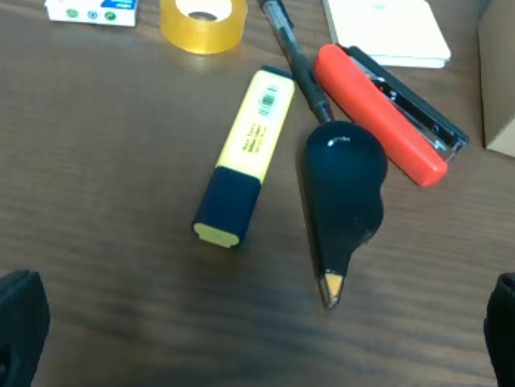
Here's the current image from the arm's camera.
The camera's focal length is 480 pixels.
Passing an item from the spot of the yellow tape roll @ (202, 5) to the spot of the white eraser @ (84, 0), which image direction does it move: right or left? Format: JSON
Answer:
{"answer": "left"}
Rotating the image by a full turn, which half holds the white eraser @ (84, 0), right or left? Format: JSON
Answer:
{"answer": "left"}
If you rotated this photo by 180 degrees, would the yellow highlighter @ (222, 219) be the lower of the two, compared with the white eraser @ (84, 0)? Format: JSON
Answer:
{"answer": "no"}
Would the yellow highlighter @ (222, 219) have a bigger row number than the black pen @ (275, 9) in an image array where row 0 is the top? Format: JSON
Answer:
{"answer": "yes"}
